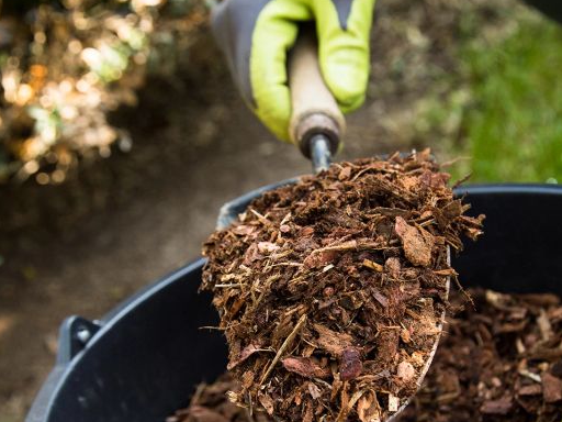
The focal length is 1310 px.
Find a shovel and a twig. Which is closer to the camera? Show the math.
Shovel: at (319, 151), depth ≈ 66.1 cm
Twig: at (283, 347), depth ≈ 56.8 cm
Compare the depths: 56.8 < 66.1
Answer: twig
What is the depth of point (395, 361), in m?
0.565
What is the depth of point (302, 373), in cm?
56.6
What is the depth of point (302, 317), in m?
0.567
